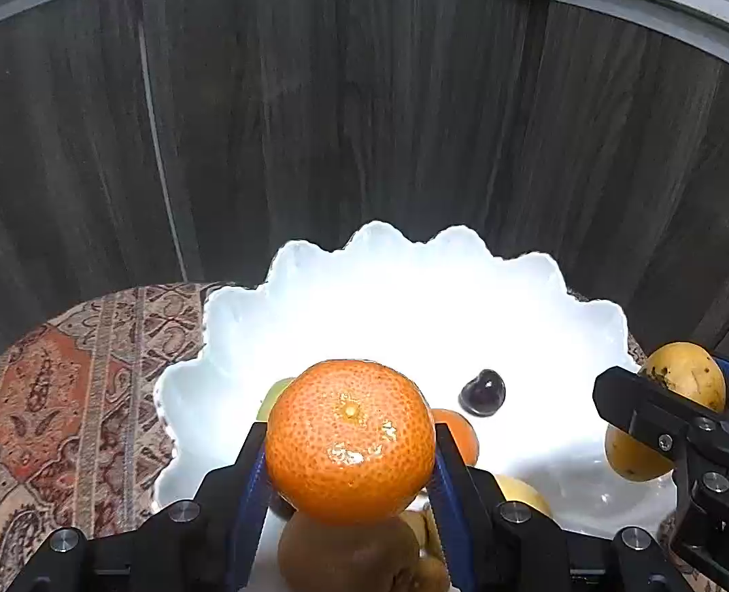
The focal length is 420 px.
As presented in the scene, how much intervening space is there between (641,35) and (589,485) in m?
0.417

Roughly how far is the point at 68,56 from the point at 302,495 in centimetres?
39.4

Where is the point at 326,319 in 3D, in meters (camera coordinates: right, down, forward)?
(-0.025, 0.016, 0.275)

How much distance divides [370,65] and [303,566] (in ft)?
1.449

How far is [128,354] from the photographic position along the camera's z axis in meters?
0.273

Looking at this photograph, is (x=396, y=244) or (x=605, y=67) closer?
(x=396, y=244)

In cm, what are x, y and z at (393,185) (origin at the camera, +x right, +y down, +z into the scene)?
(3.7, -14.0, 51.9)

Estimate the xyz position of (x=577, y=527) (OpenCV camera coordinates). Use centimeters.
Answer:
(12.3, 12.8, 18.9)

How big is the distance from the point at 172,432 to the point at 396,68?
416 millimetres

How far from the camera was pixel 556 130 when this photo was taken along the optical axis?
0.449 m

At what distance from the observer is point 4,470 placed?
7.19 inches

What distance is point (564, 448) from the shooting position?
0.231m

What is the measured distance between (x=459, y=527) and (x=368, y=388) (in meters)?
0.039

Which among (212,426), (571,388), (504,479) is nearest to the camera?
(504,479)

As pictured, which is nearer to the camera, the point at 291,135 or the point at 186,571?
the point at 186,571

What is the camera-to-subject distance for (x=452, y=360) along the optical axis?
0.930 ft

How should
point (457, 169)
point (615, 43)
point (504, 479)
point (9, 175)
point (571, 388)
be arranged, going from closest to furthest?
1. point (504, 479)
2. point (571, 388)
3. point (9, 175)
4. point (615, 43)
5. point (457, 169)

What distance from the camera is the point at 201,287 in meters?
0.335

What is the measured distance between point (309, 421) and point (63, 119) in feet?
1.251

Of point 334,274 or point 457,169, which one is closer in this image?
point 334,274

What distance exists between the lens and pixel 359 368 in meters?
0.103

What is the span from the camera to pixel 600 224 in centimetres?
42.9

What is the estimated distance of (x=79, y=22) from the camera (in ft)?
0.783
